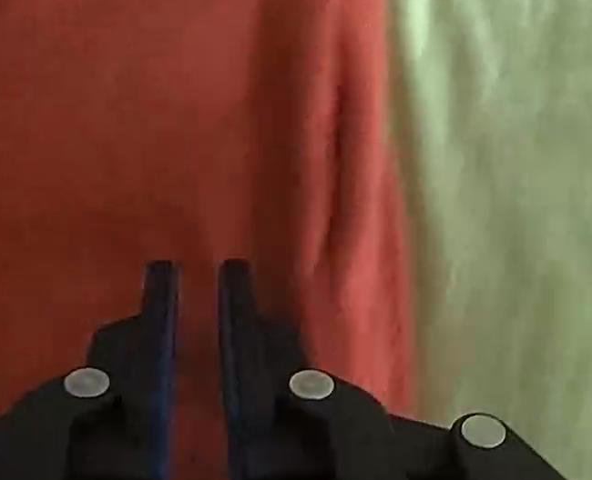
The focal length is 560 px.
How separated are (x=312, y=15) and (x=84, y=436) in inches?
5.05

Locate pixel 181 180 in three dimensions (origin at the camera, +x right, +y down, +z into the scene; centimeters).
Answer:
(-3.3, -1.7, 15.7)

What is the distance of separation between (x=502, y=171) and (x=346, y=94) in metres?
0.052

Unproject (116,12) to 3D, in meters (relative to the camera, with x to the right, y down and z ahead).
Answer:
(-0.065, -0.083, 0.186)

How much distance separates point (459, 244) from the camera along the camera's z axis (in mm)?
155

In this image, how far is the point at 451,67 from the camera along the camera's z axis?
0.179m

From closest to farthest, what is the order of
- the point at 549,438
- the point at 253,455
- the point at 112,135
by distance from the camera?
the point at 253,455, the point at 549,438, the point at 112,135

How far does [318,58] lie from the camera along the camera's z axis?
15.1cm

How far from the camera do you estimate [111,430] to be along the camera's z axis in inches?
3.16

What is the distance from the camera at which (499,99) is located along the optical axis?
16.7cm

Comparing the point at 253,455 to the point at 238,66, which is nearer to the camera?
the point at 253,455

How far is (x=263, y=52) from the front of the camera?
6.37 inches

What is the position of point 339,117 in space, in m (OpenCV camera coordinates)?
(0.012, -0.032, 0.148)

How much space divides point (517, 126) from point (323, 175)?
66 mm

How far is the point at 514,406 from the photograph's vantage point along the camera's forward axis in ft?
0.424

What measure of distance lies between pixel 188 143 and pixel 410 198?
0.224ft

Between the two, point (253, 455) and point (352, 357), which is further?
point (352, 357)

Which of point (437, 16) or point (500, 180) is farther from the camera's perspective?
point (437, 16)

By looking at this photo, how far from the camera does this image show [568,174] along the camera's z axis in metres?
0.146

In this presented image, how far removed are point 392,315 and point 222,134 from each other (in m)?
0.070

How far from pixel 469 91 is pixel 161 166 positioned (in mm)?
101

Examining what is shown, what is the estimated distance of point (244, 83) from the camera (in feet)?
0.531

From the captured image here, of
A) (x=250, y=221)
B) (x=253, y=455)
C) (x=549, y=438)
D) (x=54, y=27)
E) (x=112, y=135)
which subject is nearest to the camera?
(x=253, y=455)
